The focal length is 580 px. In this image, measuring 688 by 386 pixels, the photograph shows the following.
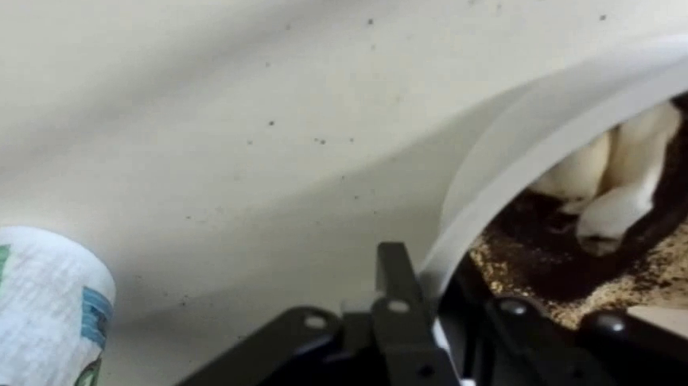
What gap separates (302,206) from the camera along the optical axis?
21.0 cm

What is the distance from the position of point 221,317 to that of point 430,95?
13.4 cm

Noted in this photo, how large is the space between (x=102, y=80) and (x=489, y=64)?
0.117 metres

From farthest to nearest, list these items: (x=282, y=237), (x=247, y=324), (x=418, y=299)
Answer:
1. (x=247, y=324)
2. (x=282, y=237)
3. (x=418, y=299)

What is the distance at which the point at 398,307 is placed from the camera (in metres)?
0.127

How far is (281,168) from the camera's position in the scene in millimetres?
199

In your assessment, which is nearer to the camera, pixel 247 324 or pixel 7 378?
pixel 7 378

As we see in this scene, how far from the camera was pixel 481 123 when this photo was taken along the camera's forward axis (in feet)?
0.620

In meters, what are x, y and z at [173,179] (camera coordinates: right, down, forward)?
(-0.060, -0.005, 0.201)

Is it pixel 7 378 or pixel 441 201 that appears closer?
pixel 7 378

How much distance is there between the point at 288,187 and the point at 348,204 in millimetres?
23

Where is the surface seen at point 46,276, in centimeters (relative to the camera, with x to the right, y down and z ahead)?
(-10.6, 3.0, 20.0)

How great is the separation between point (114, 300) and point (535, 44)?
7.27 inches

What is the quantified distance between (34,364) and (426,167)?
142mm

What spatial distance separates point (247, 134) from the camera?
0.625ft

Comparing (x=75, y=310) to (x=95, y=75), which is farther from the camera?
(x=75, y=310)

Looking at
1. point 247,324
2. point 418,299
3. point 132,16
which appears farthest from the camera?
point 247,324

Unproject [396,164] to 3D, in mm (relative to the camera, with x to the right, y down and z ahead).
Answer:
(18, -10, 199)

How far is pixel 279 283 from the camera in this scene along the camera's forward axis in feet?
0.777

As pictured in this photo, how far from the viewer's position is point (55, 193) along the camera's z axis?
0.205 meters

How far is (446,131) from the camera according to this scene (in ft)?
0.627

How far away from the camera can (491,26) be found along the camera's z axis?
0.555 feet

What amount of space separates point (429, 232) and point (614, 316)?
100 mm
